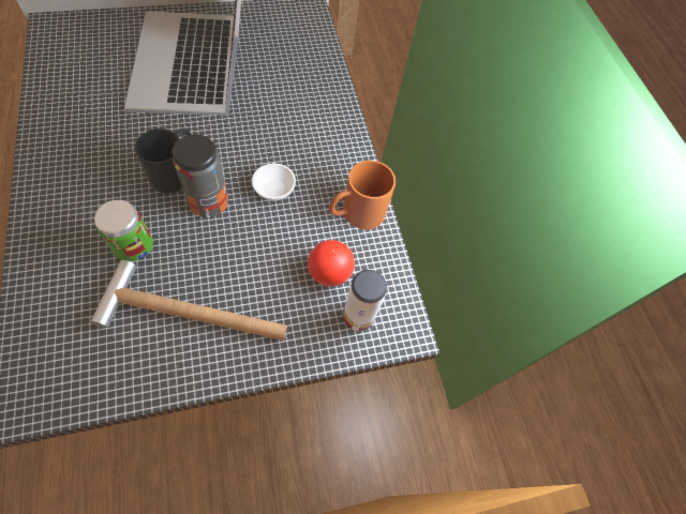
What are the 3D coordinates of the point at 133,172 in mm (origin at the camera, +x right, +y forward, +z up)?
(-396, 892, 159)

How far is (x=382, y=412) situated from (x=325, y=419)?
0.186 meters

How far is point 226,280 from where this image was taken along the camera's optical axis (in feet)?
2.656

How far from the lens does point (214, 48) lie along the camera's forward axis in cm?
104.7

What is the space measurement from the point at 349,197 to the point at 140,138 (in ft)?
1.245

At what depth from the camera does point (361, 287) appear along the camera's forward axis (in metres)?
0.679

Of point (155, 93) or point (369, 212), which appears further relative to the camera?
point (155, 93)

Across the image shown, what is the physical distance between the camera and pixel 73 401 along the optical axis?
69.9 cm

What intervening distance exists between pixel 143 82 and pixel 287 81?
301 millimetres

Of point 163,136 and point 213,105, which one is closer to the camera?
point 163,136

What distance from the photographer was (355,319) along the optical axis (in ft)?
2.436

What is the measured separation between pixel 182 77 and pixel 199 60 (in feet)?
0.204

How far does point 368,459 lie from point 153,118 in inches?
45.01

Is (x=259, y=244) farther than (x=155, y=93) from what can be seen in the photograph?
No

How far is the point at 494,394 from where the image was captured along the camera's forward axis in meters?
1.599

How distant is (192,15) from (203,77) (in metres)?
0.203

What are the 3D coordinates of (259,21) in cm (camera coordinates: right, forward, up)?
(-19.7, 112.0, 55.8)

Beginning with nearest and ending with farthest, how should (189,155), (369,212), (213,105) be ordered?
1. (189,155)
2. (369,212)
3. (213,105)

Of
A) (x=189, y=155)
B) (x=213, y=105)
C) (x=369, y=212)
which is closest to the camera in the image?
(x=189, y=155)

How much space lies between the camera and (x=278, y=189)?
90.1 centimetres

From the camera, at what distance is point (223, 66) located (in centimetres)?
102.3

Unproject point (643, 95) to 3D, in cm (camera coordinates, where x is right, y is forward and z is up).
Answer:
(41.7, 65.5, 22.4)

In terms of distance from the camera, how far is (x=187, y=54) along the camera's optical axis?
3.383ft
